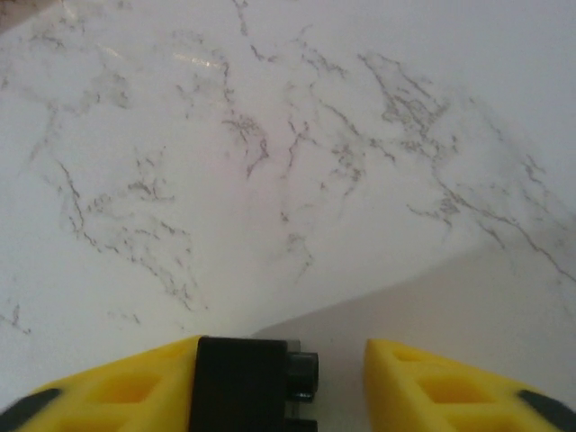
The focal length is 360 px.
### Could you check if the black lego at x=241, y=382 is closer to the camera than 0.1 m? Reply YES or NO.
YES

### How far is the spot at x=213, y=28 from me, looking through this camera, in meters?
0.147 m

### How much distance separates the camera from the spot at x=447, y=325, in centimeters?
9.6 cm

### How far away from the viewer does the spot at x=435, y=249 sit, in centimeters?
10.2 cm

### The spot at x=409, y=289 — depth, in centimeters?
10.0 cm

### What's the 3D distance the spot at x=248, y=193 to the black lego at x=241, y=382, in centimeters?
6.4 cm

